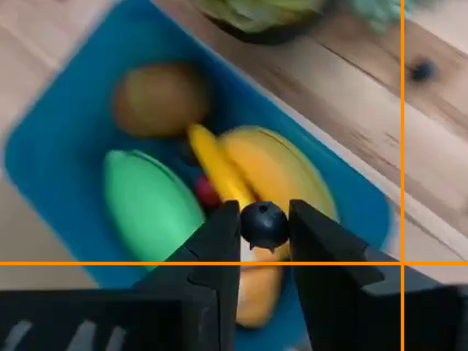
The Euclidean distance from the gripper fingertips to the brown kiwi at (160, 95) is 11.7 cm.
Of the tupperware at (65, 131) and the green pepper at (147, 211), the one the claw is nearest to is the green pepper.
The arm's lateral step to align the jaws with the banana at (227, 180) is 1.5 cm to the left.
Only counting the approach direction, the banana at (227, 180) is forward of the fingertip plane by 8.6 cm.
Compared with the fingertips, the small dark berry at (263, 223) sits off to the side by 0.3 cm to the left.
